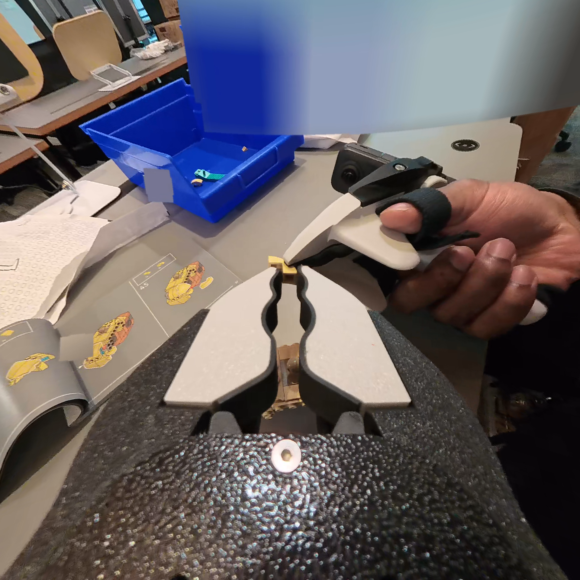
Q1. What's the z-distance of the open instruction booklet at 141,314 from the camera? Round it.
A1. 11 inches

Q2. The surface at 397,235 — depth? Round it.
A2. 6 inches

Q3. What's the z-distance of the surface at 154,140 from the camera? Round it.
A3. 18 inches

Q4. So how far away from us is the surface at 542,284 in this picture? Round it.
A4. 6 inches

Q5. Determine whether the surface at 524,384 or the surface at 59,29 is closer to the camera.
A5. the surface at 524,384

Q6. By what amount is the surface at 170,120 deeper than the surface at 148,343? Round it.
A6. 9 inches

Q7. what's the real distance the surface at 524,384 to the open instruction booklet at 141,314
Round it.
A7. 13 inches

